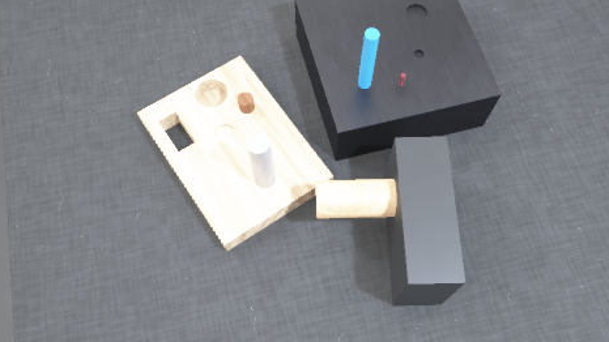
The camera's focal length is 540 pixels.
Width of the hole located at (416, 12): 2 centimeters
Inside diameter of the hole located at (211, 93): 3 centimeters
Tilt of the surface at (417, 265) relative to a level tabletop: 0°
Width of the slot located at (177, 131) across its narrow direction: 2 centimeters
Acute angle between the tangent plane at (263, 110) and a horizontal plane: 0°
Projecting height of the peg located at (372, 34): 7 centimeters
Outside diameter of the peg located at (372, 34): 1 centimeter
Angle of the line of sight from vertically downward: 26°
